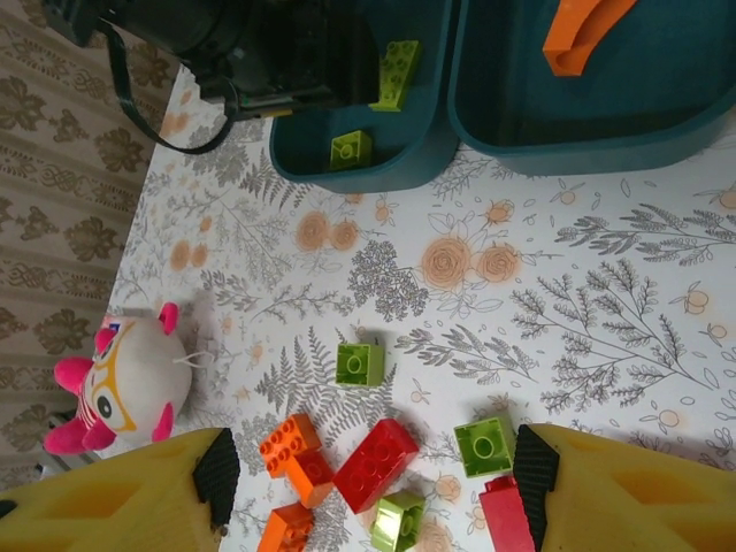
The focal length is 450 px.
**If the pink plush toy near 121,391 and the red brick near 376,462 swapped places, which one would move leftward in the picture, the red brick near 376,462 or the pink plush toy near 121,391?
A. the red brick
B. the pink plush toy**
A. the red brick

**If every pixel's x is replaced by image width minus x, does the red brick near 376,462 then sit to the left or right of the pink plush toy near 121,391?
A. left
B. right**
A. left

